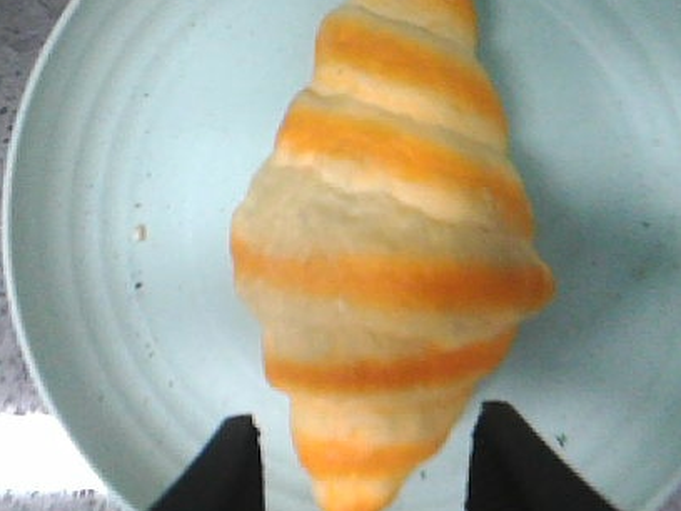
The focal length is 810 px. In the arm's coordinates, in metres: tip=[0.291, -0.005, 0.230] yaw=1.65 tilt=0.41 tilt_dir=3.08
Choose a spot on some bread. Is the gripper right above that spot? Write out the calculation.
Bread: pixel (389, 268)
Spot straight below the gripper: (353, 396)
Error right in the picture ≈ 0.008 m
Error up in the picture ≈ 0.030 m
Picture right, in the arm's axes = (cos(yaw), sin(yaw)) = (cos(1.65), sin(1.65)) = (-0.079, 0.997)
Picture up, in the arm's axes = (-sin(yaw), cos(yaw)) = (-0.997, -0.079)
Move = error right × picture right + error up × picture up = 0.008 × (-0.079, 0.997) + 0.030 × (-0.997, -0.079) = (-0.031, 0.006) m
Target = tip + move = (0.291, -0.005) + (-0.031, 0.006) = (0.260, 0.001) m
Length of the move = √((-0.031)² + 0.006²) = 0.032 m
Lined up (within 0.02 m)? 0.032 ≥ 0.02, so no
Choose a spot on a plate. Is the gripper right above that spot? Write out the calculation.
Plate: pixel (174, 62)
Spot straight below the gripper: (353, 396)
Error right in the picture ≈ -0.047 m
Error up in the picture ≈ 0.092 m
Picture right, in the arm's axes = (cos(yaw), sin(yaw)) = (cos(1.65), sin(1.65)) = (-0.079, 0.997)
Picture up, in the arm's axes = (-sin(yaw), cos(yaw)) = (-0.997, -0.079)
Move = error right × picture right + error up × picture up = -0.047 × (-0.079, 0.997) + 0.092 × (-0.997, -0.079) = (-0.088, -0.054) m
Target = tip + move = (0.291, -0.005) + (-0.088, -0.054) = (0.203, -0.059) m
Length of the move = √((-0.088)² + (-0.054)²) = 0.103 m
Lined up (within 0.02 m)? 0.103 ≥ 0.02, so no
